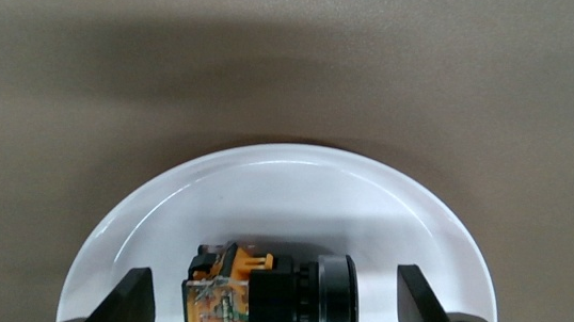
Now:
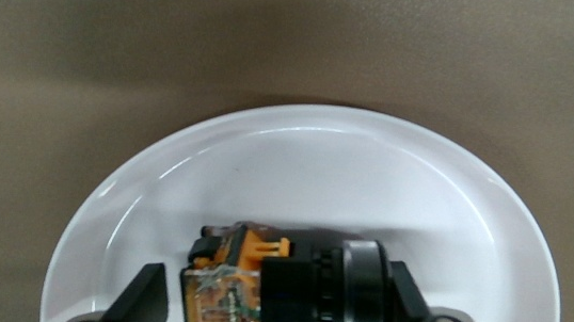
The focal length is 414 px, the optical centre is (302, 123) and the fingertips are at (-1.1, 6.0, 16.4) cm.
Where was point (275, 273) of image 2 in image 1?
[261, 283]
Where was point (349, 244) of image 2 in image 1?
[323, 259]
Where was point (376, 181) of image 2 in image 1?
[342, 204]
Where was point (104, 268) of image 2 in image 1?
[113, 279]
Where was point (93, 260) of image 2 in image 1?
[104, 273]
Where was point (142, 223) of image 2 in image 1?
[147, 240]
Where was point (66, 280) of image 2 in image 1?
[81, 290]
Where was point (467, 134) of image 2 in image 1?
[414, 163]
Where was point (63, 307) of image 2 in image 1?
[78, 313]
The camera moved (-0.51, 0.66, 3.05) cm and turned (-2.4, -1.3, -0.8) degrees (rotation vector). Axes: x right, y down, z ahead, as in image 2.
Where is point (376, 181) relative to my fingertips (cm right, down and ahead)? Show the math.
Same point in image 1: (342, 204)
Lens distortion: small
Without the rotation = (342, 204) rotated by (2.4, 1.3, 0.8) degrees = (350, 187)
Shift in x = 350 − 376 = -26 px
Pixels from centre = 350 − 302 = 48 px
Depth = (focal length × move right − pixels from centre × move ahead) / shift = (414 × (-0.51) − 48 × 3.05) / (-26) = (-211.14 − 146.4) / (-26) = -357.54 / (-26) = 13.8 cm
Right of the camera = (x − centre x) × depth / focal length = (376 − 302) × 13.8 / 414 = 2.5 cm
Down from the camera = (y − centre y) × depth / focal length = (181 − 123) × 13.8 / 414 = 1.9 cm
Offset = (right, down, depth) − fingertips = (2.5, 1.9, 13.8) − (-1.1, 6.0, 16.4) = (3.6, -4.1, -2.6) cm
Is that point where the fingertips would close? no
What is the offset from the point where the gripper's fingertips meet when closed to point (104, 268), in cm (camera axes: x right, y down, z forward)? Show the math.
Same point in image 1: (113, 279)
Lens distortion: small
Without the rotation = (113, 279) rotated by (2.4, 1.3, 0.8) degrees = (125, 256)
Shift in x = 125 − 104 = 21 px
Pixels from centre = 125 − 302 = -177 px
Depth = (focal length × move right − pixels from centre × move ahead) / shift = (414 × (-0.51) − (-177) × 3.05) / 21 = (-211.14 − (-539.85)) / 21 = 328.71 / 21 = 15.7 cm
Right of the camera = (x − centre x) × depth / focal length = (104 − 302) × 15.7 / 414 = -7.5 cm
Down from the camera = (y − centre y) × depth / focal length = (268 − 123) × 15.7 / 414 = 5.5 cm
Offset = (right, down, depth) − fingertips = (-7.5, 5.5, 15.7) − (-1.1, 6.0, 16.4) = (-6.4, -0.5, -0.7) cm
Is that point where the fingertips would close? no
